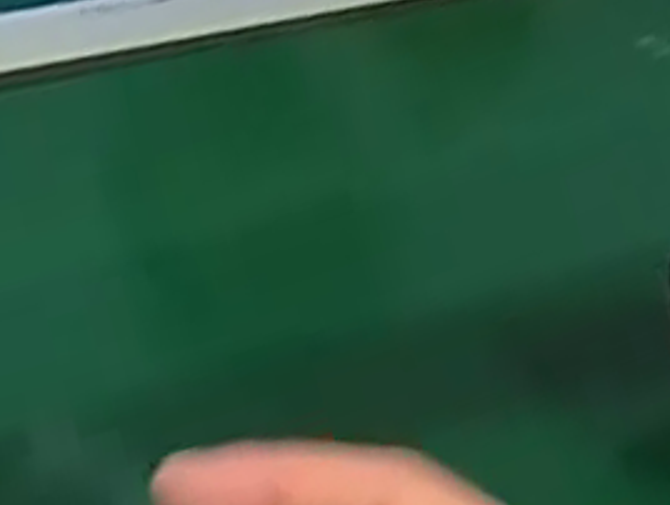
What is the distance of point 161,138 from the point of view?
1084 millimetres

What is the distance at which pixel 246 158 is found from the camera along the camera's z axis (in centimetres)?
106.3

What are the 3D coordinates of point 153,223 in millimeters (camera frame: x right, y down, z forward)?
(-124, -19, 1086)

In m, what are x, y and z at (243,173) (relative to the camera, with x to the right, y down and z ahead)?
(-0.061, -0.052, 1.057)

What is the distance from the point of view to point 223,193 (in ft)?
3.464

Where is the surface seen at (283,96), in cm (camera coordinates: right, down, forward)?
(-3.4, -10.3, 105.2)

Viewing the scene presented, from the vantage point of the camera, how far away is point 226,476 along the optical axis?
0.832 feet

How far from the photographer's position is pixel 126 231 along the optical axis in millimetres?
1081

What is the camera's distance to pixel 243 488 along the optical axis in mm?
252

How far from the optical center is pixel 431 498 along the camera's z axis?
24.5 cm

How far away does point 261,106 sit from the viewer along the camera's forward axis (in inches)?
41.75

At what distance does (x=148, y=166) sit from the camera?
1.092 metres
